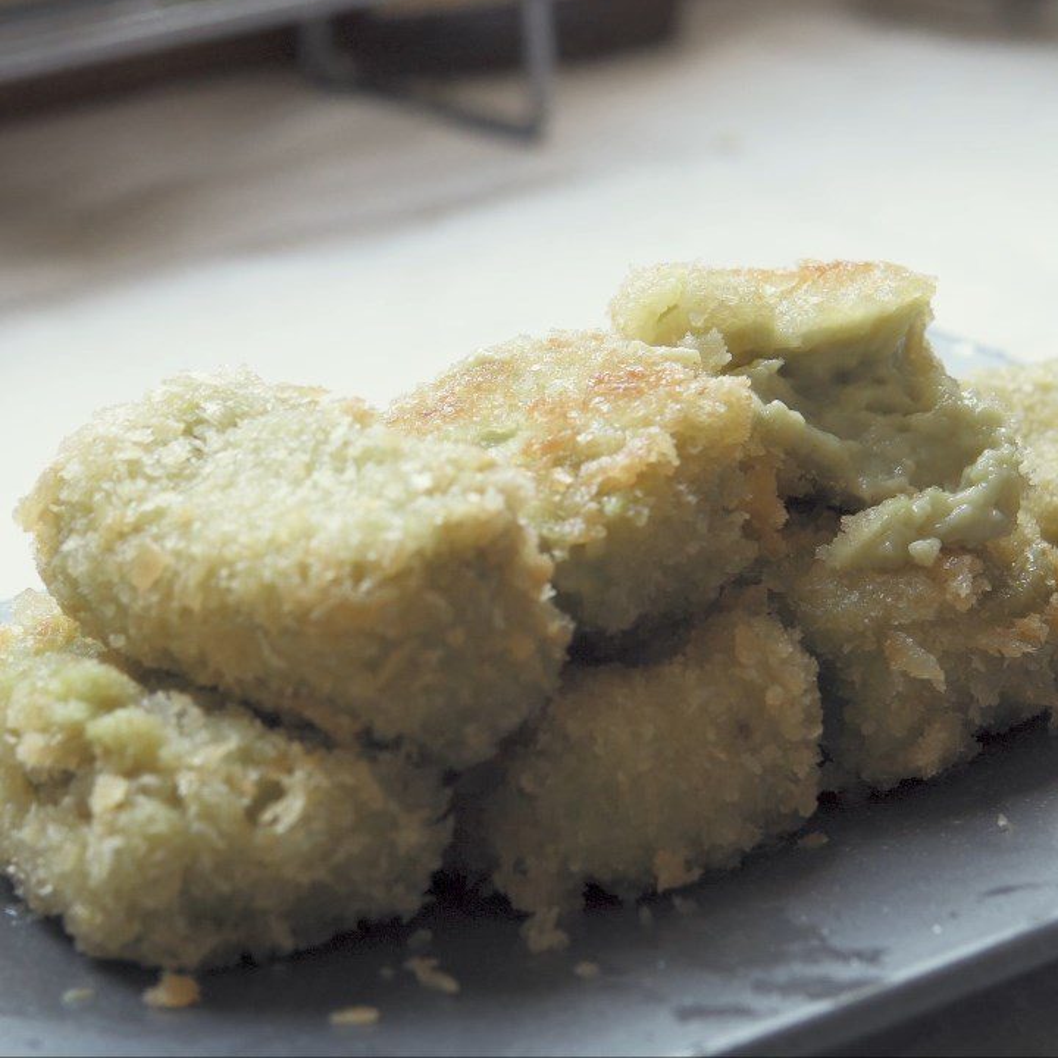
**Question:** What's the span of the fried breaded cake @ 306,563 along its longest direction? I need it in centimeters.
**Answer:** Approximately 6.0 cm

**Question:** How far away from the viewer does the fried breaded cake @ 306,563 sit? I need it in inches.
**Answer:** Approximately 12.6 in

